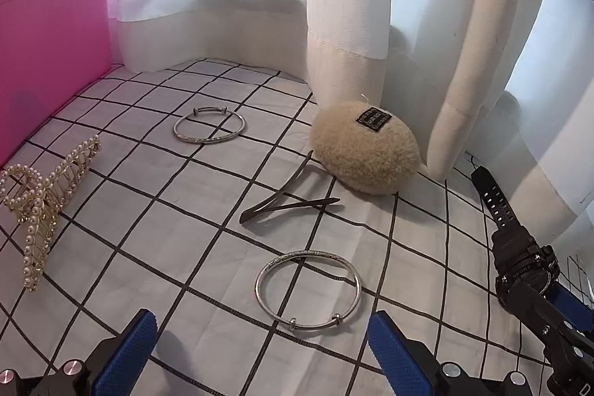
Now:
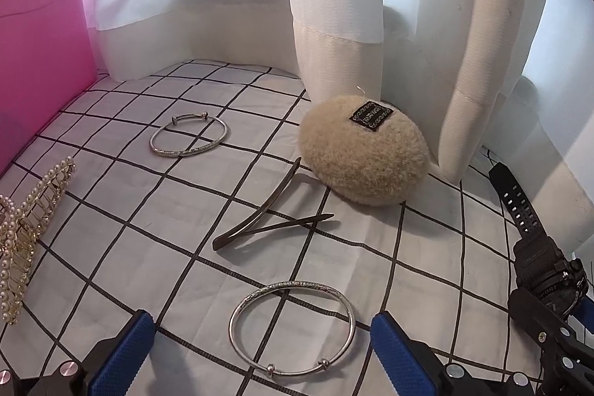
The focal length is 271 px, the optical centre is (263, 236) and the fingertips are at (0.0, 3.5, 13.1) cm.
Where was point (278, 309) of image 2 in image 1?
[296, 273]
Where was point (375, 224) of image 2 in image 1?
[373, 210]
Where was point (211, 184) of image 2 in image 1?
[233, 168]
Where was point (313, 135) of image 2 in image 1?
[325, 132]
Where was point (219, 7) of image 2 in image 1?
[238, 12]
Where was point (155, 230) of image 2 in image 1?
[184, 205]
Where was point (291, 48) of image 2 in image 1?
[303, 56]
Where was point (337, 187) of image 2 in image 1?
[343, 177]
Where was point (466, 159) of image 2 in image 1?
[451, 161]
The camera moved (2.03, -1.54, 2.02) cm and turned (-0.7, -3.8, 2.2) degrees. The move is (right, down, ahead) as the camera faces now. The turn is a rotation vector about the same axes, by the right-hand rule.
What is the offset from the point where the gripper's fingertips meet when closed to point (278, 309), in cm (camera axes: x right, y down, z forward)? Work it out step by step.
Same point in image 1: (296, 273)
Lens distortion: small
With the camera's turn undone = (296, 273) rotated by (0.7, 3.8, -2.2) degrees = (316, 268)
Parallax in y = 268 − 309 = -41 px
Pixels from centre = 268 − 236 = 32 px
Depth = (focal length × move down − pixels from centre × move ahead) / parallax = (271 × (-1.54) − 32 × 2.02) / (-41) = (-417.34 − 64.64) / (-41) = -481.98 / (-41) = 11.8 cm
Right of the camera = (x − centre x) × depth / focal length = (278 − 263) × 11.8 / 271 = 0.7 cm
Down from the camera = (y − centre y) × depth / focal length = (309 − 236) × 11.8 / 271 = 3.2 cm
Offset = (right, down, depth) − fingertips = (0.7, 3.2, 11.8) − (0.0, 3.5, 13.1) = (0.7, -0.3, -1.3) cm
Between the fingers? yes
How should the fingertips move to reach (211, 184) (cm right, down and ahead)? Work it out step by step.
Same point in image 1: (233, 168)
Lens distortion: small
With the camera's turn undone = (233, 168) rotated by (0.7, 3.8, -2.2) degrees = (248, 166)
Parallax in x = 248 − 211 = 37 px
Pixels from centre = 248 − 263 = -15 px
Depth = (focal length × move right − pixels from centre × move ahead) / parallax = (271 × 2.03 − (-15) × 2.02) / 37 = (550.13 − (-30.3)) / 37 = 580.43 / 37 = 15.7 cm
Right of the camera = (x − centre x) × depth / focal length = (211 − 263) × 15.7 / 271 = -3.0 cm
Down from the camera = (y − centre y) × depth / focal length = (184 − 236) × 15.7 / 271 = -3.0 cm
Offset = (right, down, depth) − fingertips = (-3.0, -3.0, 15.7) − (0.0, 3.5, 13.1) = (-3.0, -6.5, 2.6) cm
Between the fingers? no
